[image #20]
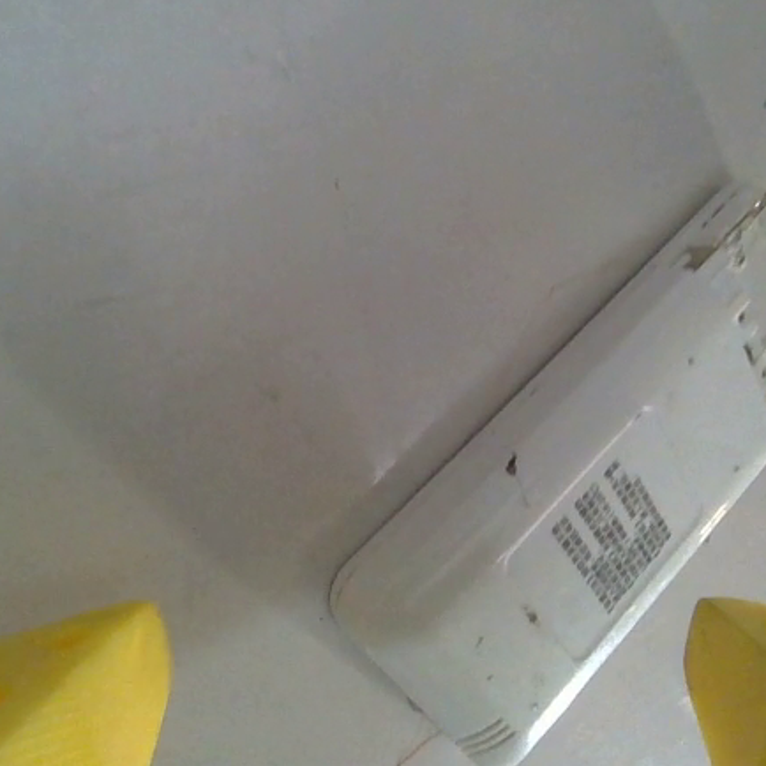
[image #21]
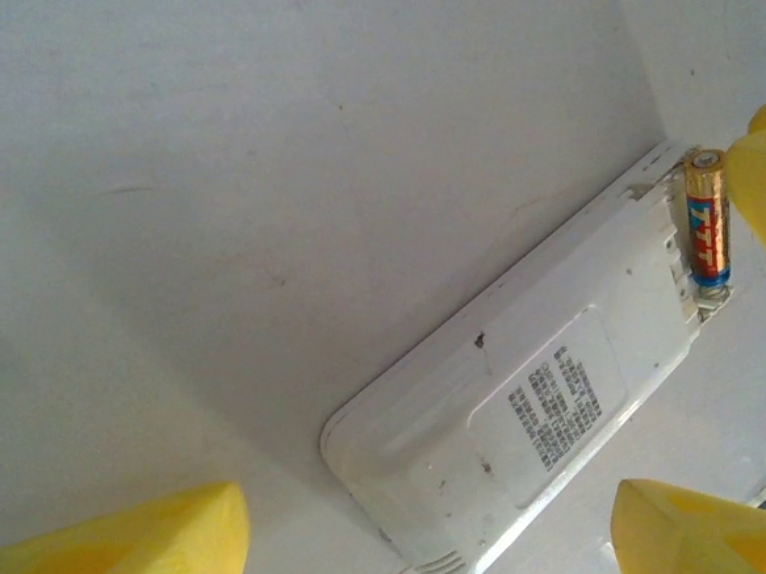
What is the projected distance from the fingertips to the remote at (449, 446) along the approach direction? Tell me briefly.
1.3 centimetres along the approach axis.

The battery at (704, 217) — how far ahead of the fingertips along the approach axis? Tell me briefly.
I'd say 6.0 centimetres.

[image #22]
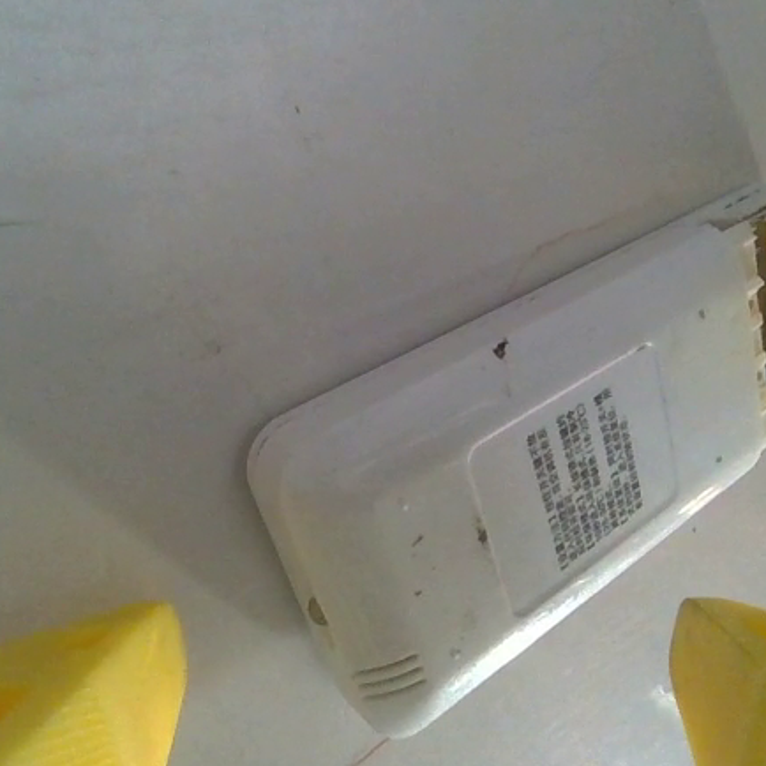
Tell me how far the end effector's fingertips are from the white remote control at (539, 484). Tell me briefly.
About 2.9 centimetres.

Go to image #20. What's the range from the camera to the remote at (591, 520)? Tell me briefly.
Roughly 12.6 centimetres.

